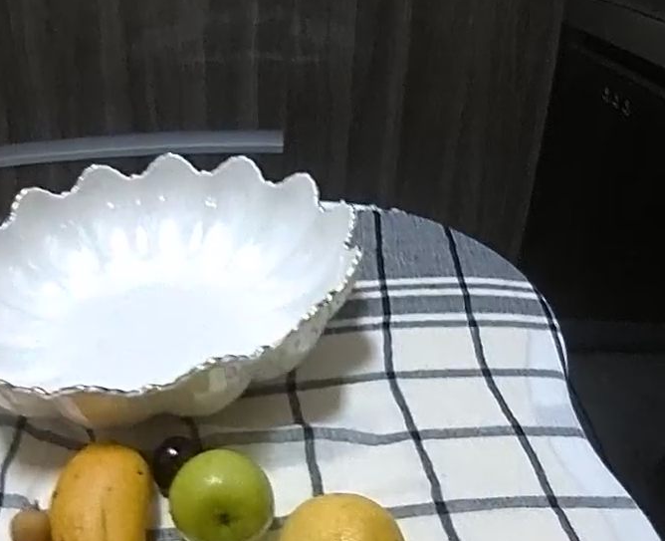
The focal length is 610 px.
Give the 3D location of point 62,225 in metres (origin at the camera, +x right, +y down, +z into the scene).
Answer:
(-0.214, -0.042, 0.457)

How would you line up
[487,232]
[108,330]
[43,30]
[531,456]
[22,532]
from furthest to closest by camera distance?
1. [487,232]
2. [43,30]
3. [108,330]
4. [531,456]
5. [22,532]

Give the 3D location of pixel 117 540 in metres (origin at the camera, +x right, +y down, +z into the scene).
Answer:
(-0.095, 0.115, 0.237)

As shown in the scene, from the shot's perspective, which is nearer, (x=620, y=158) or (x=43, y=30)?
(x=620, y=158)

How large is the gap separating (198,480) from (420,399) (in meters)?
0.158

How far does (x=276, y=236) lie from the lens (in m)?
0.465

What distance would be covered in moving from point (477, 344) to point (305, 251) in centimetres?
13.8

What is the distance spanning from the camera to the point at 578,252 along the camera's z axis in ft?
2.605

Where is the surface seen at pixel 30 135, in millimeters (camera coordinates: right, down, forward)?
(-482, -235, 897)

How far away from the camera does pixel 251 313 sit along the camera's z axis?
426 millimetres

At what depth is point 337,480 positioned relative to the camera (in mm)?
305

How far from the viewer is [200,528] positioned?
24.6cm

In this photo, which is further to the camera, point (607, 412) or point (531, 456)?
point (607, 412)

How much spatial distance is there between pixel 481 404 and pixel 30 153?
0.847 metres

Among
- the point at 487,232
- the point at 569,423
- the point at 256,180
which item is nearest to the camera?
the point at 569,423

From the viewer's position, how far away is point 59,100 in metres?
0.873

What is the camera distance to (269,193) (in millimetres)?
476

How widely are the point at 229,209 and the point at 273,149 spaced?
47.4cm

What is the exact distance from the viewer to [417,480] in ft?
1.002

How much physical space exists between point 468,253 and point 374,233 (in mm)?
84

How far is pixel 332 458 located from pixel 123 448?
0.363 ft

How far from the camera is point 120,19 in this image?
820mm

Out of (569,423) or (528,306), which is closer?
(569,423)
